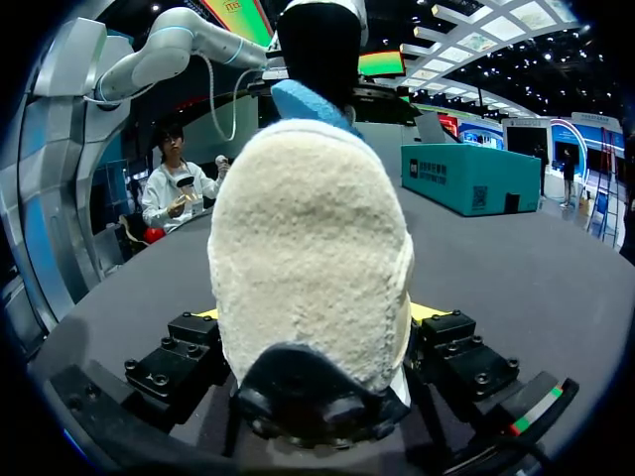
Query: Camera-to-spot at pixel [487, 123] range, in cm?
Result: 381.7 cm.
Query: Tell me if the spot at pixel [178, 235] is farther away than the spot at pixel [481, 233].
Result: Yes.
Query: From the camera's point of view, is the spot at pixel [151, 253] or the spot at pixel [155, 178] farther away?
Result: The spot at pixel [155, 178].
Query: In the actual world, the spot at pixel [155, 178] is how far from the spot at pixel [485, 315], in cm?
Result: 154.8 cm.
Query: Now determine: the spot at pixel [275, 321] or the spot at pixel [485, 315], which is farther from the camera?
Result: The spot at pixel [485, 315].
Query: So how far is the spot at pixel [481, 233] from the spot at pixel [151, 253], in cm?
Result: 55.2 cm.
